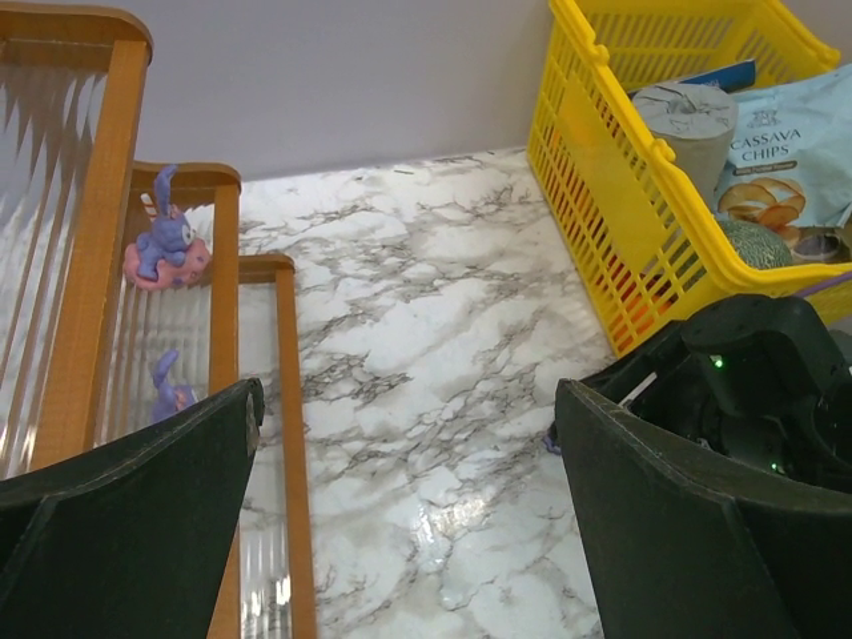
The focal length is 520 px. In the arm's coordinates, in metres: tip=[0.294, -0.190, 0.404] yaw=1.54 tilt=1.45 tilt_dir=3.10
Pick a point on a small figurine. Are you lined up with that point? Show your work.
Small figurine: pixel (173, 398)
Going straight down, the gripper lands at: (353, 577)
Offset right in the picture ≈ -0.117 m
Offset up in the picture ≈ 0.061 m
Picture right, in the arm's axes = (cos(yaw), sin(yaw)) = (cos(1.54), sin(1.54)) = (0.031, 1.000)
Picture up, in the arm's axes = (-sin(yaw), cos(yaw)) = (-1.000, 0.031)
Move = offset right × picture right + offset up × picture up = -0.117 × (0.031, 1.000) + 0.061 × (-1.000, 0.031) = (-0.065, -0.115) m
Target = tip + move = (0.294, -0.190) + (-0.065, -0.115) = (0.229, -0.305) m
Length of the move = √((-0.065)² + (-0.115)²) = 0.132 m
Lined up (within 0.02 m)? 0.132 ≥ 0.02, so no
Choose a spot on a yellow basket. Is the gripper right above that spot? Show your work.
Yellow basket: pixel (652, 253)
Going straight down, the gripper lands at: (353, 577)
Offset right in the picture ≈ 0.268 m
Offset up in the picture ≈ 0.279 m
Picture right, in the arm's axes = (cos(yaw), sin(yaw)) = (cos(1.54), sin(1.54)) = (0.031, 1.000)
Picture up, in the arm's axes = (-sin(yaw), cos(yaw)) = (-1.000, 0.031)
Move = offset right × picture right + offset up × picture up = 0.268 × (0.031, 1.000) + 0.279 × (-1.000, 0.031) = (-0.271, 0.277) m
Target = tip + move = (0.294, -0.190) + (-0.271, 0.277) = (0.023, 0.087) m
Length of the move = √((-0.271)² + 0.277²) = 0.388 m
Lined up (within 0.02 m)? 0.388 ≥ 0.02, so no
